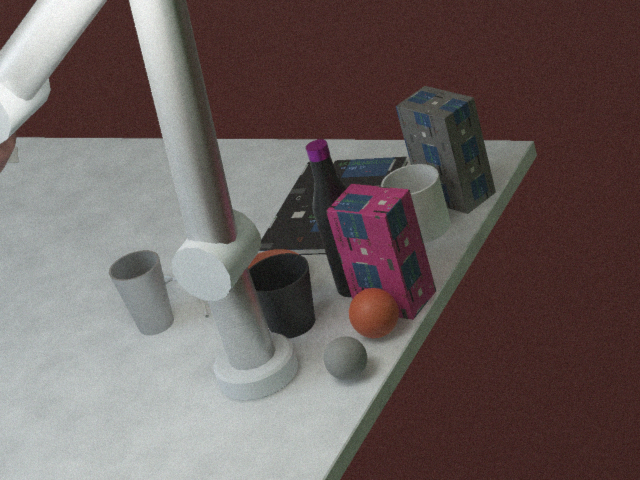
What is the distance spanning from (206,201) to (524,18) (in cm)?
323.7

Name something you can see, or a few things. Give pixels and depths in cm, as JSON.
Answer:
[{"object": "box", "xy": [448, 144], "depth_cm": 227.8}, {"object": "ball", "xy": [373, 313], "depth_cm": 209.1}]

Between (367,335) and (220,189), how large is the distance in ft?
1.007

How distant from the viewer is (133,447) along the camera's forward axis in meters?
2.069

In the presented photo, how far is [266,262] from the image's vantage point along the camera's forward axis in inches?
86.78

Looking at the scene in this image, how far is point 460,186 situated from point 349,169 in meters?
0.261

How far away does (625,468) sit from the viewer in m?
3.186

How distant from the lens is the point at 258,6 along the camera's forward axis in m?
5.652

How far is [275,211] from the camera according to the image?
2.487m

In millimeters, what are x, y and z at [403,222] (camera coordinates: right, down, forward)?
(110, -23, 2101)

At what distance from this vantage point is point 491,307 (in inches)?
148.18

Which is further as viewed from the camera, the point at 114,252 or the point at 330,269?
the point at 114,252

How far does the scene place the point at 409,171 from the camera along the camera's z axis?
7.647 feet

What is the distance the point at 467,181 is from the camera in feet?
7.602

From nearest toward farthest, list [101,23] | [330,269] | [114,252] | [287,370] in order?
[287,370], [330,269], [114,252], [101,23]

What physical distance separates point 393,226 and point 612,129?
7.711 feet

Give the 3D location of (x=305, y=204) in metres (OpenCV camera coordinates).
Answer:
(-0.022, -0.055, 2.460)

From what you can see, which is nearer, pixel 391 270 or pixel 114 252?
pixel 391 270
